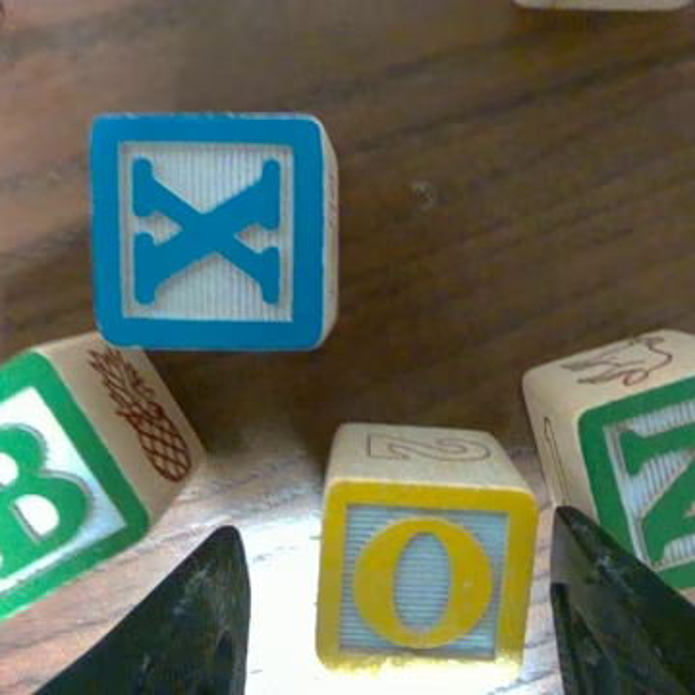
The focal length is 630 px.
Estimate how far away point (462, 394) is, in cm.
11.5
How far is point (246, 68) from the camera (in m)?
0.11
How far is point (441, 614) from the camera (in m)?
0.09
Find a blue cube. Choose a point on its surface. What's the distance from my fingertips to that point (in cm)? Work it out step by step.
Where the fingertips would meet: pixel (378, 575), depth ~ 9.5 cm
Blue cube: pixel (213, 182), depth ~ 8.0 cm
Forward = object depth - fingertip depth = 8.0 - 9.5 = -1.5 cm
Right of the fingertips ~ -2.1 cm
Down from the fingertips ~ -5.6 cm
Straight-line distance = sqrt(forward**2 + right**2 + down**2) = sqrt((-1.5)**2 + (-2.1)**2 + (-5.6)**2) = 6.2 cm
